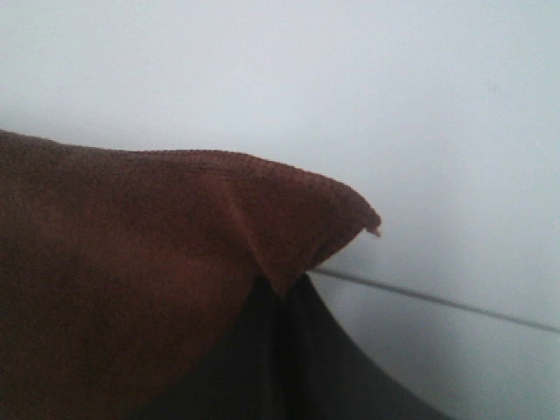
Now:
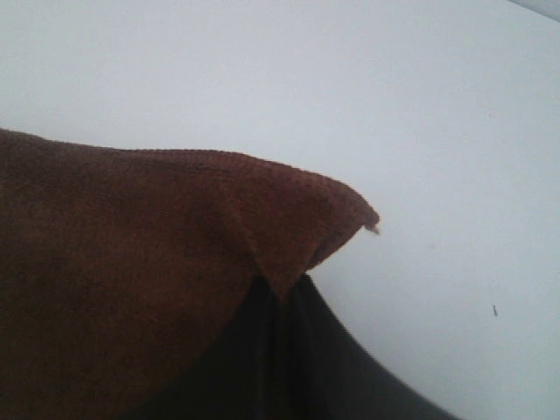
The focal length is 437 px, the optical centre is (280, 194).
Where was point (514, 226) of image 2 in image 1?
out of view
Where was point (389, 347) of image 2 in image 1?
[452, 212]
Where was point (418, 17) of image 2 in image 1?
out of view
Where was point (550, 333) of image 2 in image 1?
out of view
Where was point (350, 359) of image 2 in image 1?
on the gripper
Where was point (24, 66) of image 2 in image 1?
out of view
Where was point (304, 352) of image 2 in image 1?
on the gripper
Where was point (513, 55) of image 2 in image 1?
out of view
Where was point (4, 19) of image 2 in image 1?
out of view
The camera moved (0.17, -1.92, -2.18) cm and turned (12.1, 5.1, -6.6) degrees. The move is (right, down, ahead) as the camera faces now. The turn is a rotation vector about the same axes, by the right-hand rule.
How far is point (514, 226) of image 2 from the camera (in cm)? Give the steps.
Same point in image 1: out of view, so can't triangulate
Estimated depth ≈ 31.1 cm
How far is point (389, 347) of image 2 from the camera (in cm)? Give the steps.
Same point in image 1: (452, 212)
Lens distortion: small
Without the rotation = (452, 212) rotated by (-12.1, -5.1, 6.6) degrees = (405, 322)
Parallax in y = 322 − 347 = -25 px
Pixels from centre = 322 − 194 = 128 px
Depth = (focal length × move down − pixels from centre × move ahead) ÷ parallax = (437 × (-1.92) − 128 × (-2.18)) ÷ (-25) = (-839.04 − (-279.04)) ÷ (-25) = -560 ÷ (-25) = 22.4 cm
